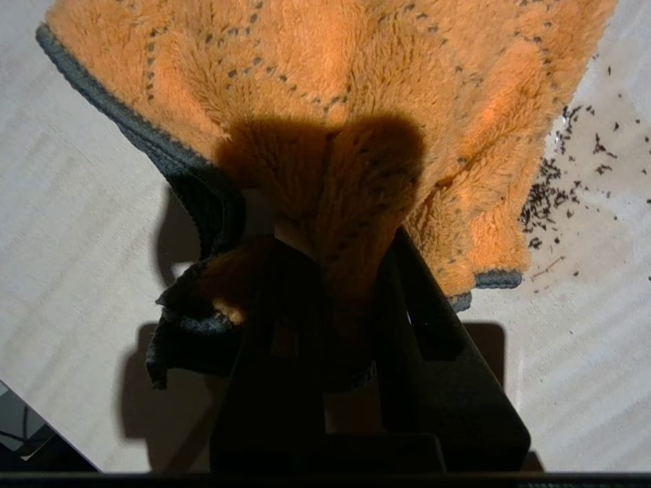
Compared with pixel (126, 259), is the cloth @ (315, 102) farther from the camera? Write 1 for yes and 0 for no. 0
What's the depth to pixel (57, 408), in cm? The camera is 13.3 centimeters from pixel (57, 408).
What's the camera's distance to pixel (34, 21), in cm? That's 12.3 centimeters.
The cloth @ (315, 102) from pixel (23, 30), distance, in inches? The distance is about 3.6 inches.
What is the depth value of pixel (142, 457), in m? Pixel (142, 457) sits about 0.134 meters away.
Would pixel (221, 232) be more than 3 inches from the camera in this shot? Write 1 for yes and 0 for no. 1
